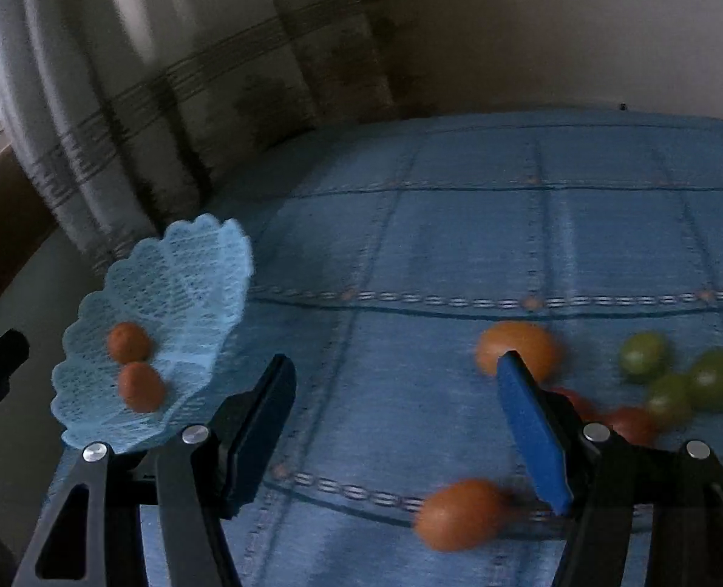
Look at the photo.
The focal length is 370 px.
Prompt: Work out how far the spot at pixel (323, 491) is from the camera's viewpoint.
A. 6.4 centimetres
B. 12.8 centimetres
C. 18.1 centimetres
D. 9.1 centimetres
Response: C

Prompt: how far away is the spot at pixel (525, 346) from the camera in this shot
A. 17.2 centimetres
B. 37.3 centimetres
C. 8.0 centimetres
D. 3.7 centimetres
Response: A

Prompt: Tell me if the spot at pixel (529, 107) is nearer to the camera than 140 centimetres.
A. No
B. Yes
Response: B

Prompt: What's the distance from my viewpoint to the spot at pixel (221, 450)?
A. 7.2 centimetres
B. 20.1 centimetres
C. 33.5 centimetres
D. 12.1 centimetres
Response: A

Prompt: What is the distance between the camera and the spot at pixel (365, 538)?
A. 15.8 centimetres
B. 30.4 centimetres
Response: A

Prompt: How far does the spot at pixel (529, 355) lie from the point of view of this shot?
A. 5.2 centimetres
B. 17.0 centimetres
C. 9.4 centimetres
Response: B

